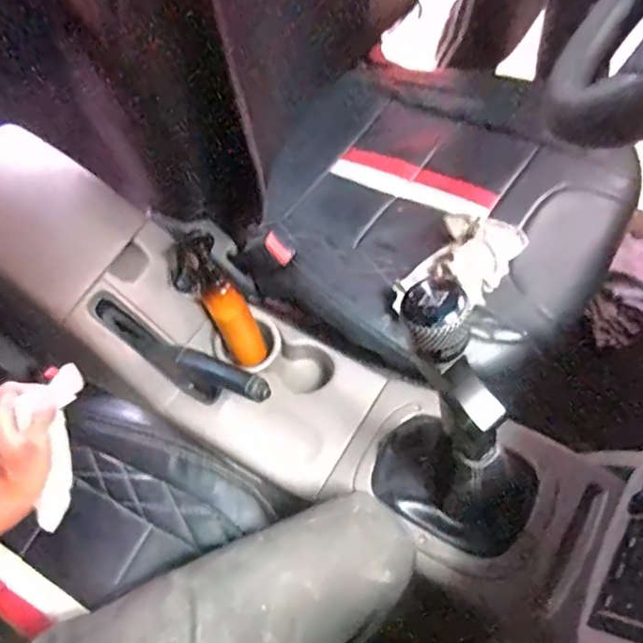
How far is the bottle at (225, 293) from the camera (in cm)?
70.8
